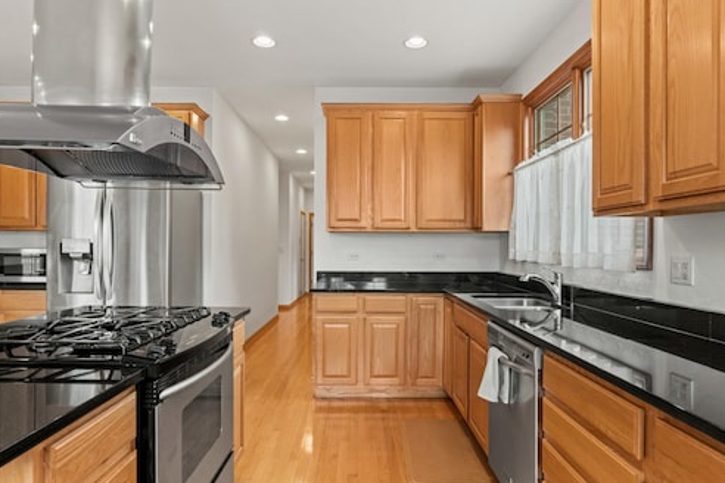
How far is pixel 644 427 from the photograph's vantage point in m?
1.26

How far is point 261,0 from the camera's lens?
2.89 metres

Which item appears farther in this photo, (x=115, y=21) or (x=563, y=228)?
(x=563, y=228)

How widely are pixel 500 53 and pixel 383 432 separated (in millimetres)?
2984

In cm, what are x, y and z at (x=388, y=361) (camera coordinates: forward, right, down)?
(399, 22, 100)

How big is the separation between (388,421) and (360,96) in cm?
289

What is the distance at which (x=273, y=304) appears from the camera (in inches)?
311

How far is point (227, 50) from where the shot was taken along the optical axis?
3657 mm

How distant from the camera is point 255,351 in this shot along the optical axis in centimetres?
574

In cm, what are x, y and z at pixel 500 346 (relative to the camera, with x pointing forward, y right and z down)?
(241, 70, 53)

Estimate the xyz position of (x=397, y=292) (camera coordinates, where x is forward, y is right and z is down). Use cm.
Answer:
(401, 29, 43)

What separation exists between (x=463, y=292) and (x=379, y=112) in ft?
5.67

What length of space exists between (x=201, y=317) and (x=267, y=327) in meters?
5.15

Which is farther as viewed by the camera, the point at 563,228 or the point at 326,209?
the point at 326,209

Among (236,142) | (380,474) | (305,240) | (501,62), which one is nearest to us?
(380,474)

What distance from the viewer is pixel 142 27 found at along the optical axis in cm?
202

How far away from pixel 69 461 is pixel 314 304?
2985 millimetres

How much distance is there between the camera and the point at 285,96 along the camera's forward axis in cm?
487

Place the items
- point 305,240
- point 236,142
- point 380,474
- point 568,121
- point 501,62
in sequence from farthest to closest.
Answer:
point 305,240
point 236,142
point 501,62
point 568,121
point 380,474

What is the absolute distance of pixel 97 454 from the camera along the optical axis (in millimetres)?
1194

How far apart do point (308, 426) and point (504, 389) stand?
66.2 inches

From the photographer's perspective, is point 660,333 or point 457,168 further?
point 457,168

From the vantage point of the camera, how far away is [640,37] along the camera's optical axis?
5.37 feet
